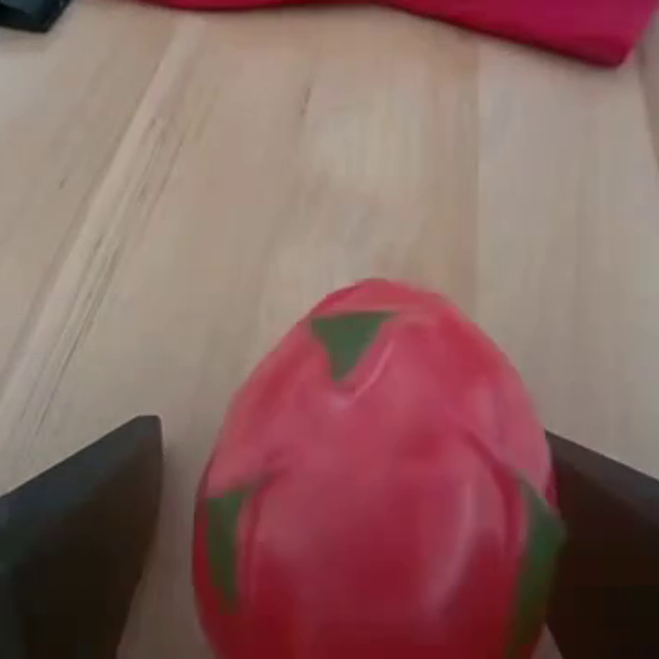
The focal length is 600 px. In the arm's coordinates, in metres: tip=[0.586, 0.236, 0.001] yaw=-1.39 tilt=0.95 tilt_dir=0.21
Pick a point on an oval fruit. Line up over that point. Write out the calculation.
Oval fruit: pixel (374, 478)
Where the gripper would land: (334, 433)
Gap right in the picture ≈ 0.002 m
Gap up in the picture ≈ -0.021 m
Picture right, in the arm's axes = (cos(yaw), sin(yaw)) = (cos(-1.39), sin(-1.39)) = (0.180, -0.984)
Picture up, in the arm's axes = (-sin(yaw), cos(yaw)) = (0.984, 0.180)
Move = gap right × picture right + gap up × picture up = 0.002 × (0.180, -0.984) + (-0.021) × (0.984, 0.180) = (-0.020, -0.006) m
New position = tip + move = (0.586, 0.236) + (-0.020, -0.006) = (0.566, 0.230) m
Distance to move = √((-0.020)² + (-0.006)²) = 0.021 m
Lined up before the move (within 0.02 m)? 0.021 ≥ 0.02, so no
